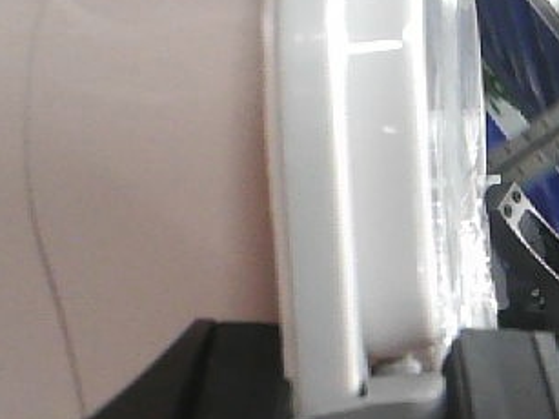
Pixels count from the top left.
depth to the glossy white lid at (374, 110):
0.10 m.
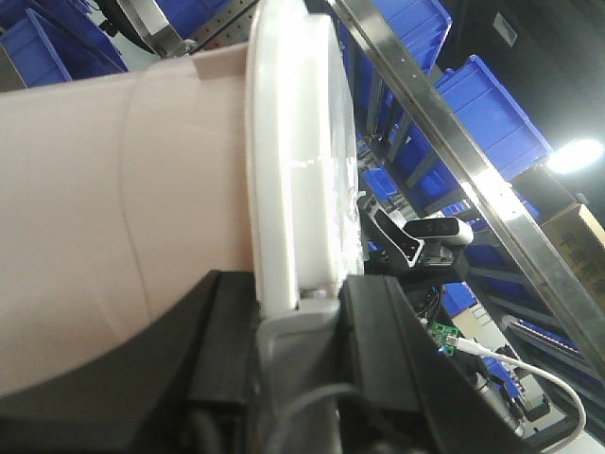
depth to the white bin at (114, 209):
0.12 m.
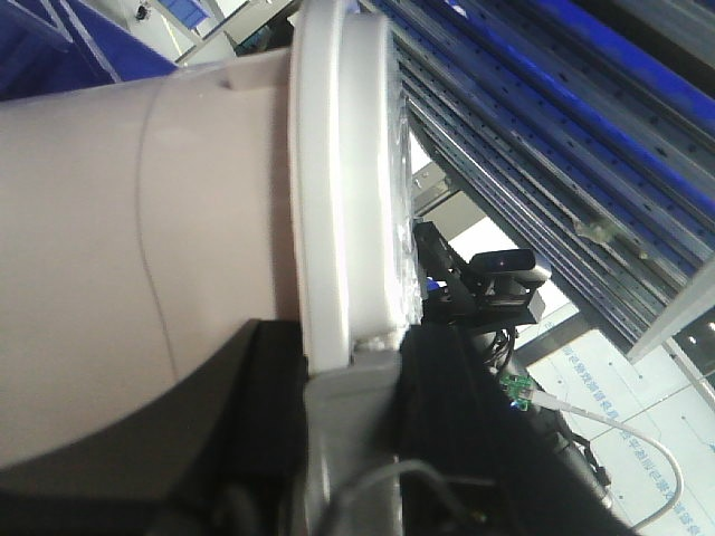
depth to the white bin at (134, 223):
0.11 m.
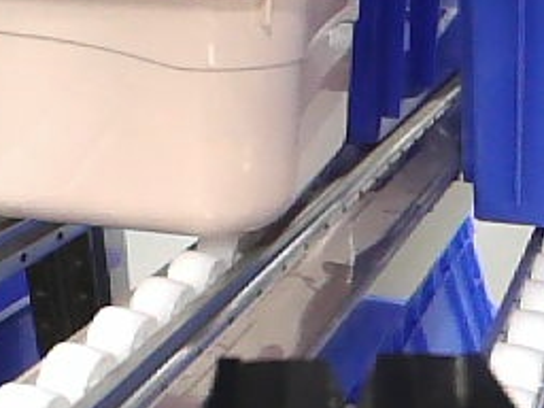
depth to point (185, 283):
0.52 m.
